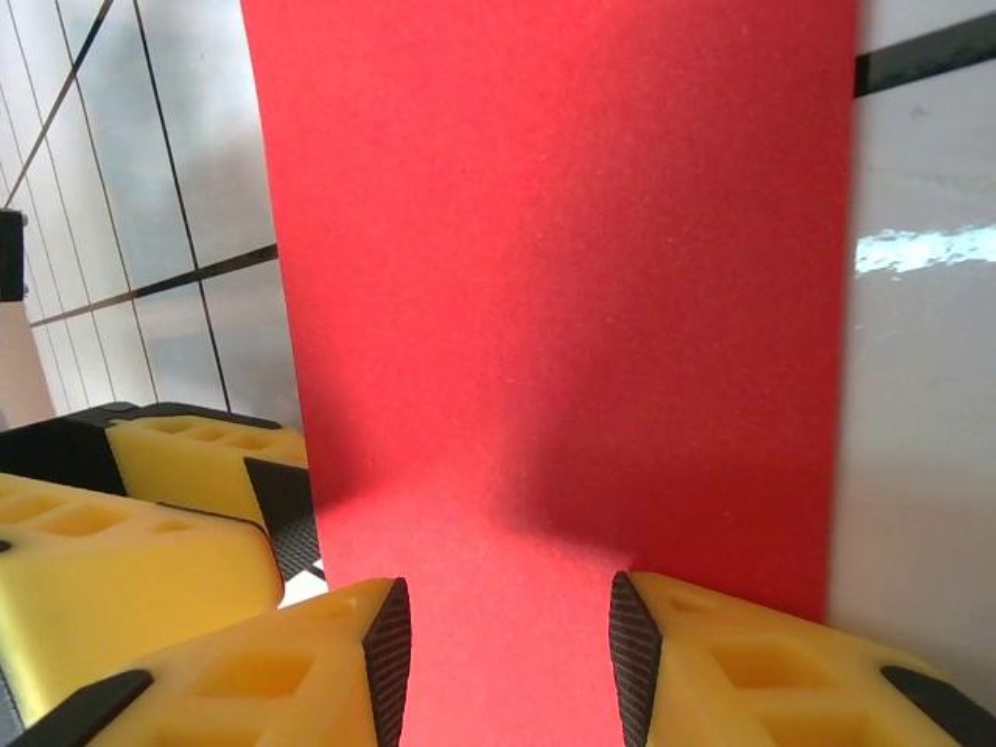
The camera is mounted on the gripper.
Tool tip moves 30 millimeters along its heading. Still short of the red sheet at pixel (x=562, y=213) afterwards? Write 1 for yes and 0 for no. 0
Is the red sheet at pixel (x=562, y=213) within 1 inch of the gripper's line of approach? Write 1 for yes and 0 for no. 0
